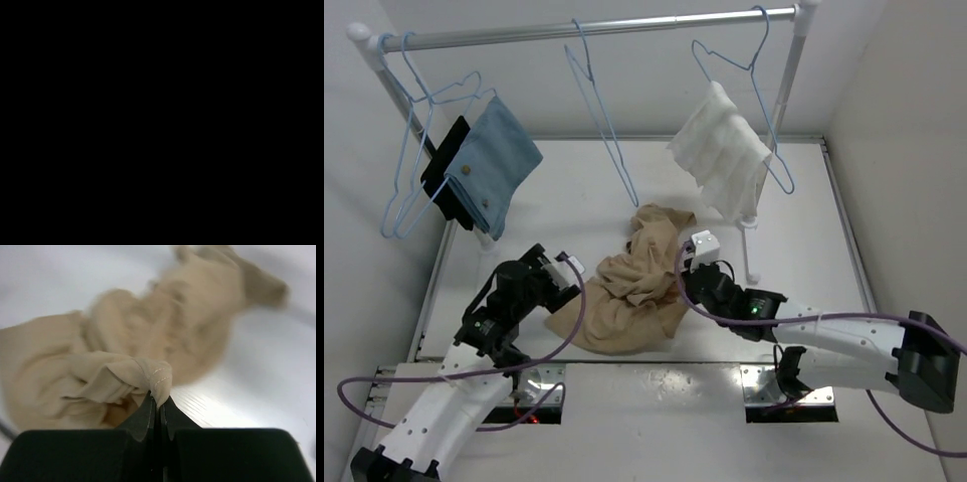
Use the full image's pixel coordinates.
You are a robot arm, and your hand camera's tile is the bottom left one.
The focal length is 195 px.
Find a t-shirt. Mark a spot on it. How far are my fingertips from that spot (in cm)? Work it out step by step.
Where the fingertips would meet: at (157, 394), depth ≈ 14.9 cm
T-shirt: at (188, 319), depth ≈ 26.3 cm
Ahead = object depth - fingertip depth = 26.3 - 14.9 = 11.4 cm
Right of the fingertips ≈ 3.8 cm
Down from the fingertips ≈ -8.5 cm
Straight-line distance = sqrt(ahead^2 + right^2 + down^2) = sqrt(11.4^2 + 3.8^2 + (-8.5)^2) = 14.7 cm
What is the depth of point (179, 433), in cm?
3.6
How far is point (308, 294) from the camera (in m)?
0.321
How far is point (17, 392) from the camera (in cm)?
28.1
